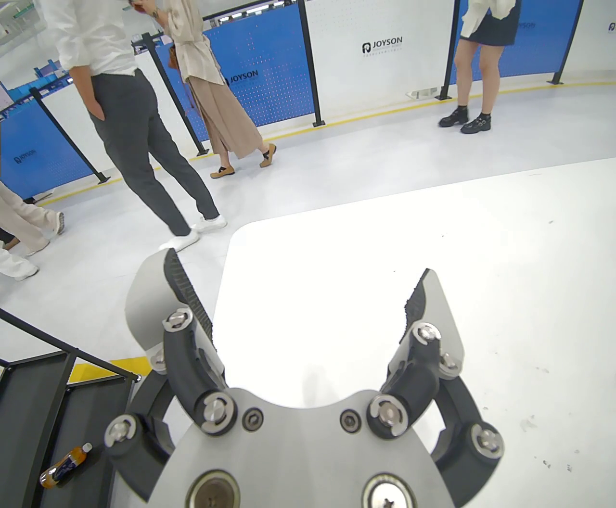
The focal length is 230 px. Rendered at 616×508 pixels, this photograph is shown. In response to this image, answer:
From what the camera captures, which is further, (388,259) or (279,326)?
(388,259)

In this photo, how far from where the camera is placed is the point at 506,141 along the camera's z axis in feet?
5.64

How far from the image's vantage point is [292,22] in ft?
6.36

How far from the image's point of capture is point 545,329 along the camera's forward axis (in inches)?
9.93

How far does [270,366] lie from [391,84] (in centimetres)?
308.8

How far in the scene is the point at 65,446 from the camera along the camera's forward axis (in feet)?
2.78

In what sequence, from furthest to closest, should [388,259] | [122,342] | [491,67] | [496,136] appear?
[496,136]
[491,67]
[122,342]
[388,259]

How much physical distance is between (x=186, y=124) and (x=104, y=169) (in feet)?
4.88

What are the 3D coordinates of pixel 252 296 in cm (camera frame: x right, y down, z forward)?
(-7.4, 5.6, 36.3)

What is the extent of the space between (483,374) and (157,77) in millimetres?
3194

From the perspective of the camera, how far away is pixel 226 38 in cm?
197.3

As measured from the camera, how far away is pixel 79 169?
292.7 centimetres

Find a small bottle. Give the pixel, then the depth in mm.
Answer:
(66, 465), 750 mm

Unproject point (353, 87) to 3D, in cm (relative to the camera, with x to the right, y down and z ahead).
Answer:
(57.0, -183.8, 237.1)

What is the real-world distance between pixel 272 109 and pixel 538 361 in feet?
9.47

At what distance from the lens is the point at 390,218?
1.394 ft

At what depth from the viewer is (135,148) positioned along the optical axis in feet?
3.82

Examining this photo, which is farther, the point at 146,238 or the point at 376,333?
the point at 146,238
